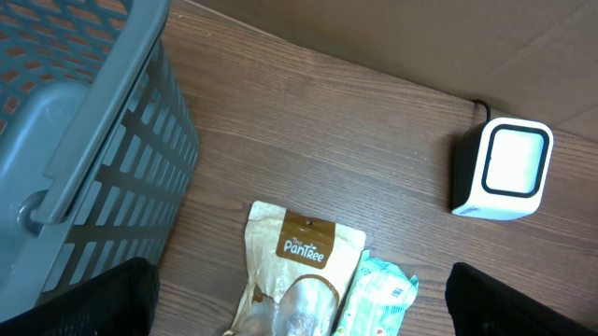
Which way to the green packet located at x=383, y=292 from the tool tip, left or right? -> right
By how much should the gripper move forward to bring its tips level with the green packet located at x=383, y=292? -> 0.198 m
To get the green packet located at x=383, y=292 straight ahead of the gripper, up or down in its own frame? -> down
